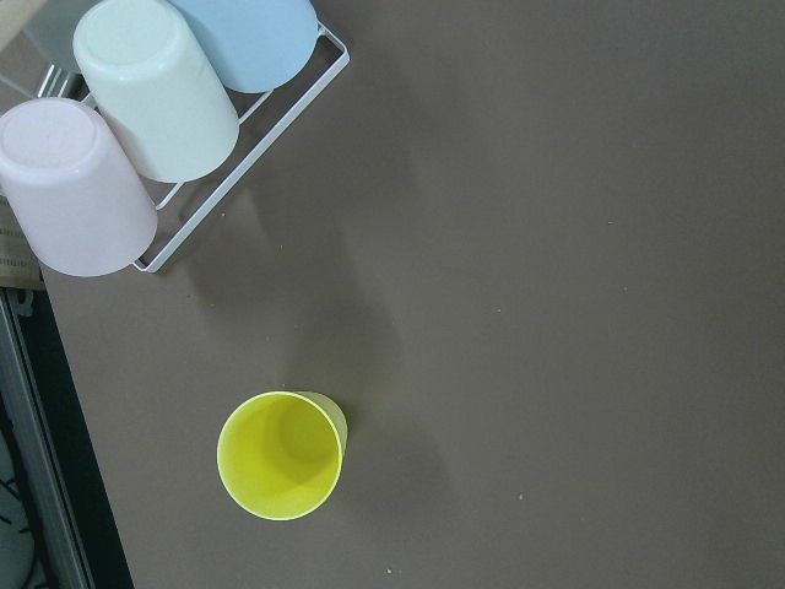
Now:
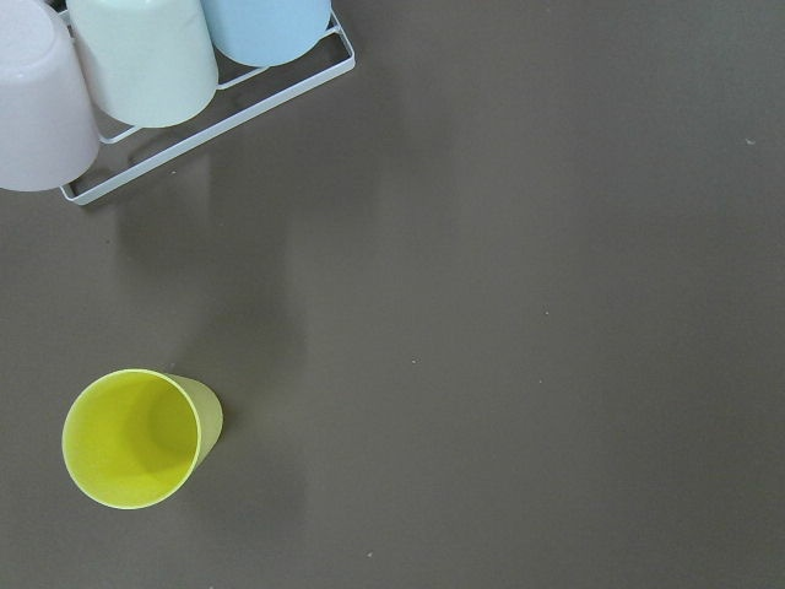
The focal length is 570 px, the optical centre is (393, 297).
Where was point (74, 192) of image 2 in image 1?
[143, 263]
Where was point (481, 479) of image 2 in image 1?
[599, 396]
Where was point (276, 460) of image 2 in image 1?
[404, 439]
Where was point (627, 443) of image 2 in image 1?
[730, 317]
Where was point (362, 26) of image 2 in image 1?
[344, 20]
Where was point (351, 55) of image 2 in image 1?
[343, 51]
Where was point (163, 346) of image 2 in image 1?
[270, 371]
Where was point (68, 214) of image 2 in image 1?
[146, 283]
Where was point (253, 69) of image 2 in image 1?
[262, 94]
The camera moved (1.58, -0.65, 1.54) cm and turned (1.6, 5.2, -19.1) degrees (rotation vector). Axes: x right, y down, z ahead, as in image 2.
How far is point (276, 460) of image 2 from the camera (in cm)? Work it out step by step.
Same point in image 1: (404, 439)
Lens distortion: small
Without the rotation = (404, 439) rotated by (-1.6, -5.2, 19.1) degrees = (303, 444)
Disparity in x = 303 − 276 = 27 px
Pixels from centre = 303 − 393 = -90 px
Depth = (focal length × move right − pixels from centre × move ahead) ÷ disparity = (570 × 1.58 − (-90) × 1.54) ÷ 27 = (900.6 − (-138.6)) ÷ 27 = 1039.2 ÷ 27 = 38.5 cm
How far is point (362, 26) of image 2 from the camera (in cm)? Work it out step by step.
Same point in image 1: (344, 20)
Lens distortion: small
Without the rotation = (344, 20) rotated by (-1.6, -5.2, 19.1) degrees = (384, 29)
Disparity in x = 384 − 362 = 22 px
Pixels from centre = 384 − 393 = -9 px
Depth = (focal length × move right − pixels from centre × move ahead) ÷ disparity = (570 × 1.58 − (-9) × 1.54) ÷ 22 = (900.6 − (-13.86)) ÷ 22 = 914.46 ÷ 22 = 41.6 cm
